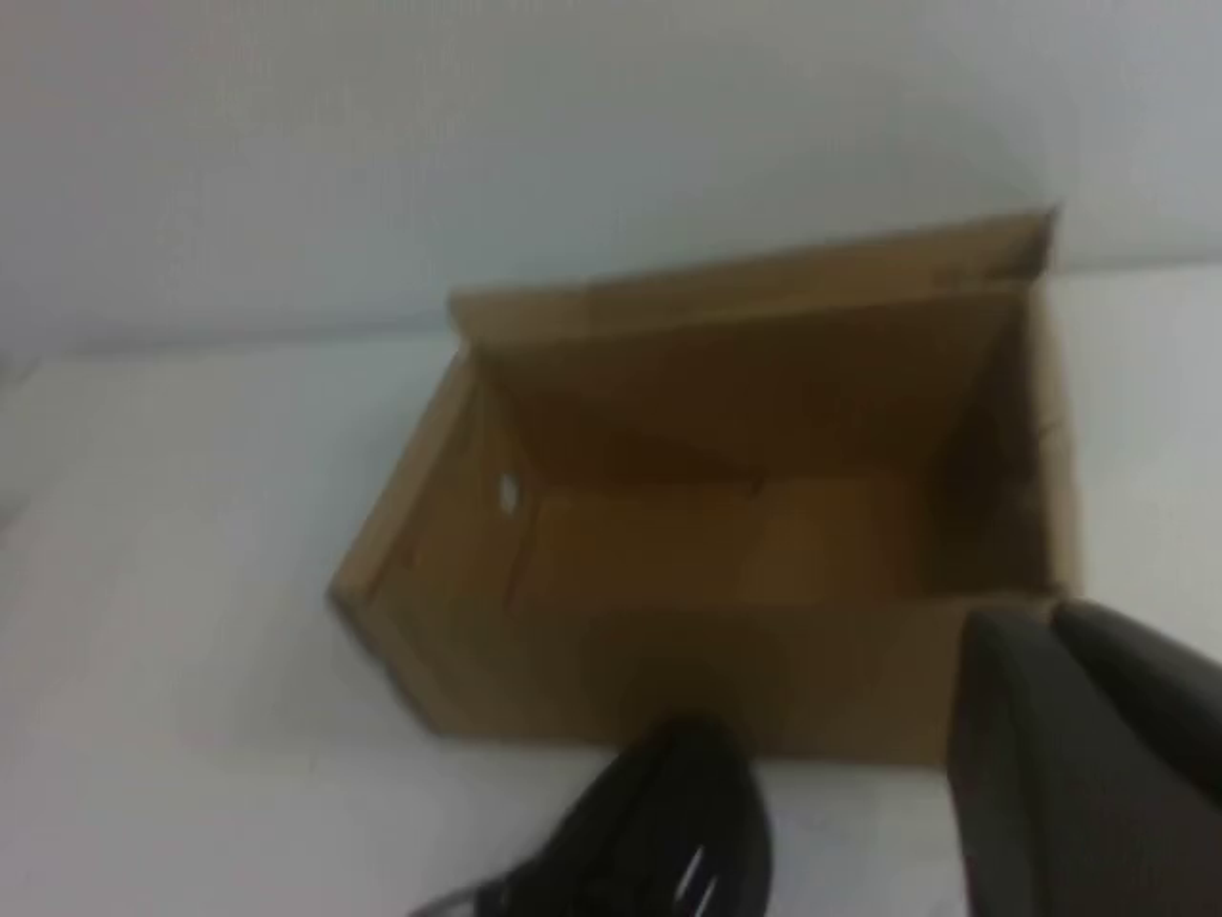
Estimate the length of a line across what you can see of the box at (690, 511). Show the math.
True size ≈ 32.3 cm
Opposite edges: (357, 537), (1069, 483)
Size in pixels = √((1069 - 357)² + (537 - 483)²) = 714 px
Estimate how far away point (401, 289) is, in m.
0.939
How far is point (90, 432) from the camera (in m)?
1.007
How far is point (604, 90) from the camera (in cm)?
75.8
